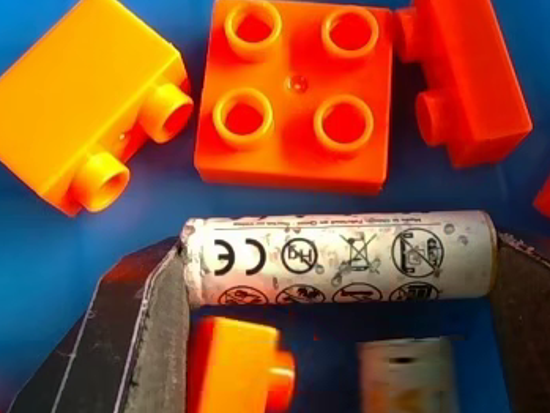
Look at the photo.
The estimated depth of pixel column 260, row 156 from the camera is 99 mm.
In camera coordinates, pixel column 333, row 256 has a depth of 94 mm.
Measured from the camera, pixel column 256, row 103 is 98 mm away.
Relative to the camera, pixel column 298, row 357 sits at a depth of 102 mm.
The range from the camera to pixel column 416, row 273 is 94 mm.
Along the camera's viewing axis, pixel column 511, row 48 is 111 mm out.
